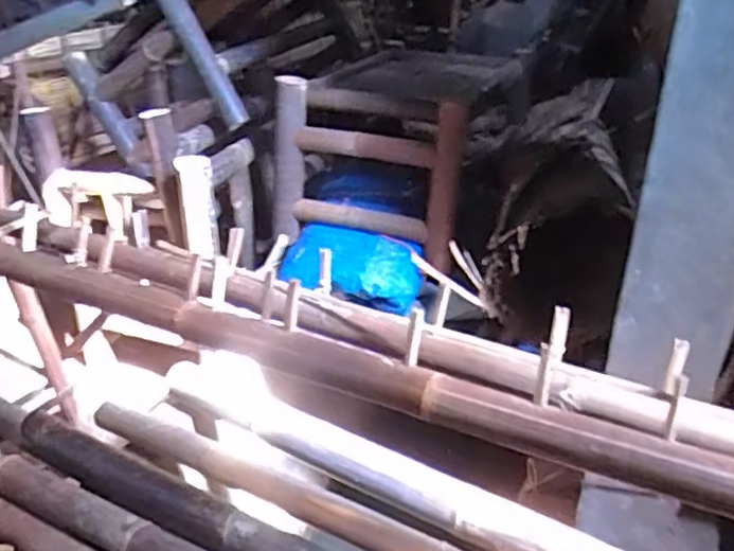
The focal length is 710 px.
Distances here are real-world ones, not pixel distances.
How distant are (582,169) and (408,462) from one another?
70.9 centimetres

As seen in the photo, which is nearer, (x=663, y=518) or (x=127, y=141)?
(x=663, y=518)

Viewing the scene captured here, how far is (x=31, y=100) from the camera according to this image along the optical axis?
248.7 centimetres

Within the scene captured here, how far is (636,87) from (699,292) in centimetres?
85.0

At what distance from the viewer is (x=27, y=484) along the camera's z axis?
1416mm

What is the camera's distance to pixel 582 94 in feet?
6.664

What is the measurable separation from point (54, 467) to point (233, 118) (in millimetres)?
1097

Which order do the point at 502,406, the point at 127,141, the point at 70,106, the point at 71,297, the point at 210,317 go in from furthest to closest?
the point at 70,106, the point at 127,141, the point at 71,297, the point at 210,317, the point at 502,406

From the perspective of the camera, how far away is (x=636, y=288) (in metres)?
1.353

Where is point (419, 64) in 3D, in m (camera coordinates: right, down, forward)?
(0.167, -0.667, 2.234)

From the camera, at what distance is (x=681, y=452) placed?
766 millimetres

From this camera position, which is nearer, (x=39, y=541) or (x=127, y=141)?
(x=39, y=541)

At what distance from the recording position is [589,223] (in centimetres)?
156.2

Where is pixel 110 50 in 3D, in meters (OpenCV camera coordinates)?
(-0.783, -0.687, 2.163)

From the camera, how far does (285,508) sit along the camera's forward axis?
147.3 cm

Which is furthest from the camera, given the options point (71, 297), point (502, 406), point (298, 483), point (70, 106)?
point (70, 106)

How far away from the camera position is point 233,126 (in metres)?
2.106

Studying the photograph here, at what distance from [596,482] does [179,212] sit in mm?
1325

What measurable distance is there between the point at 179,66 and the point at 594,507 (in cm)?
181.1

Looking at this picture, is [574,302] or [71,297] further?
[574,302]

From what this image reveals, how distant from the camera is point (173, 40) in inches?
84.42

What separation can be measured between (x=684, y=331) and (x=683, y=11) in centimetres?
60.0

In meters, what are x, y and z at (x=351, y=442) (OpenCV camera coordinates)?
(-0.034, 0.359, 1.525)
